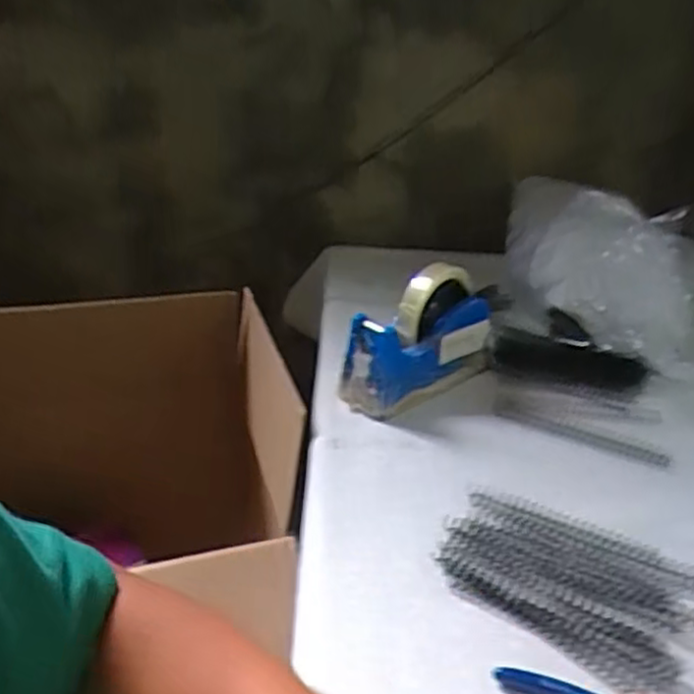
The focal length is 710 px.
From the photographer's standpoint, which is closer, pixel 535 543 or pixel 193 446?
pixel 535 543

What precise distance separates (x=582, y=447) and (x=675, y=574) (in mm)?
158

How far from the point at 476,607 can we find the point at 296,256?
30.28 inches

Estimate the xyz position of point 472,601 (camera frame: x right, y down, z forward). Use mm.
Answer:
(84, 170, 477)

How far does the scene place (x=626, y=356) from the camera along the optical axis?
72.0 cm

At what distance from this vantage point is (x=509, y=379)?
72.9 cm

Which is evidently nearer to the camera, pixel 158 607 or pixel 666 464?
pixel 158 607

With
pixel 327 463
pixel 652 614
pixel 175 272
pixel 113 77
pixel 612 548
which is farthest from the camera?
pixel 175 272

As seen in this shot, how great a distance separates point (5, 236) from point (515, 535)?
93.8 cm

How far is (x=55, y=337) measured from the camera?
76.0 cm

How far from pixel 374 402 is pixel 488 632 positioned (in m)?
0.245

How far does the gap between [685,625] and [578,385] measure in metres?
0.292

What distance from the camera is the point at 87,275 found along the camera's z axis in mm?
1114

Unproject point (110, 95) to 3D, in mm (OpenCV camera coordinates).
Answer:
(-327, -348, 989)

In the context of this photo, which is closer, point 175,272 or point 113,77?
point 113,77

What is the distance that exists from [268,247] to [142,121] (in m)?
0.266

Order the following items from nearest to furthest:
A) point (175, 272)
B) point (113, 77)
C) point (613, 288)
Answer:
point (613, 288), point (113, 77), point (175, 272)

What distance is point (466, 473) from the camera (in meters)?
0.585

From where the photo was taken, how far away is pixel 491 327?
823 millimetres

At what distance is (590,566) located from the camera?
0.507m

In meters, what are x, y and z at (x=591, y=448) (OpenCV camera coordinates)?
(0.218, 0.091, 0.639)

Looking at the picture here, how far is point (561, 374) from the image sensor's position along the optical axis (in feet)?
2.411

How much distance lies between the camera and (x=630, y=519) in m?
0.598
